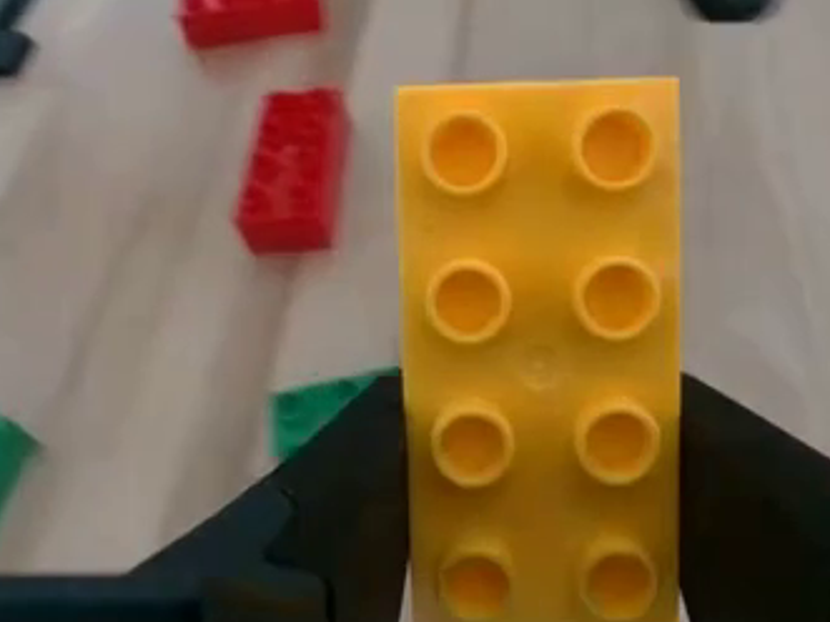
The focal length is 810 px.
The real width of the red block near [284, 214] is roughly 3.4 centimetres.
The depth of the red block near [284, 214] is 27.7 centimetres.
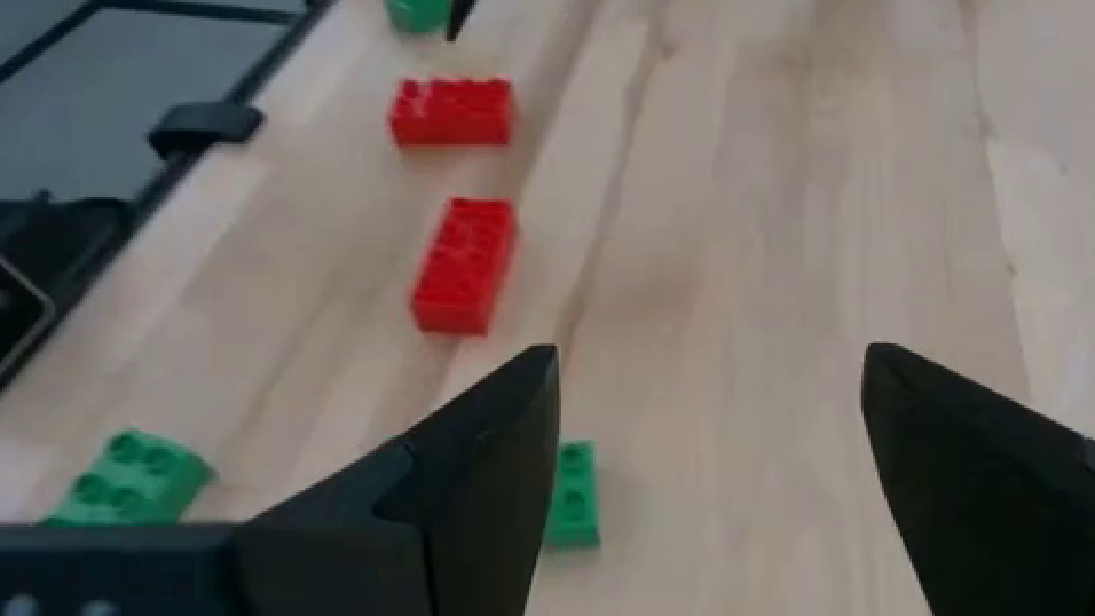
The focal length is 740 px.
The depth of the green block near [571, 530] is 24.5 centimetres.
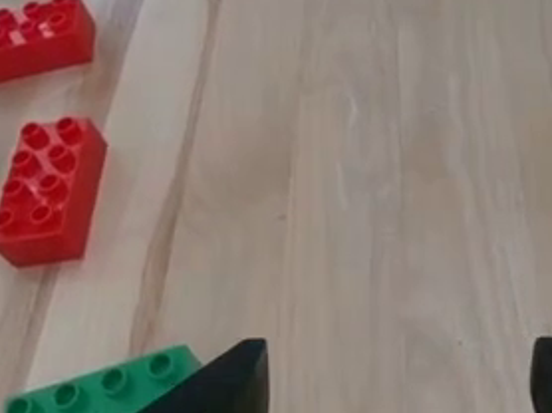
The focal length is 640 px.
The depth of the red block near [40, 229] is 24.9 centimetres.
